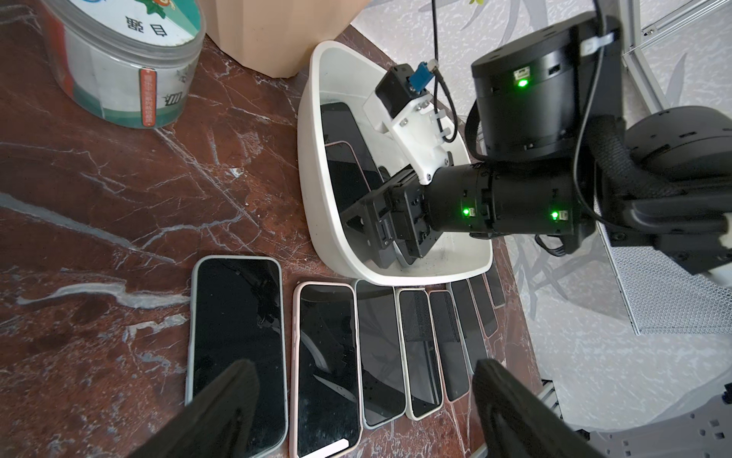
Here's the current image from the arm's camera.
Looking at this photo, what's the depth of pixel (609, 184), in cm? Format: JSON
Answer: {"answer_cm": 15}
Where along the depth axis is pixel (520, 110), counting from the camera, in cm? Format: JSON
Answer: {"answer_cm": 15}
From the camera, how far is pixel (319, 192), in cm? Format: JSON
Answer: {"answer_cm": 24}
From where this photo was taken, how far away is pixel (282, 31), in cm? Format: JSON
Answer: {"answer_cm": 25}
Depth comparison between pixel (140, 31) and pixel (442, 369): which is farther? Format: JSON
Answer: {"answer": "pixel (442, 369)"}
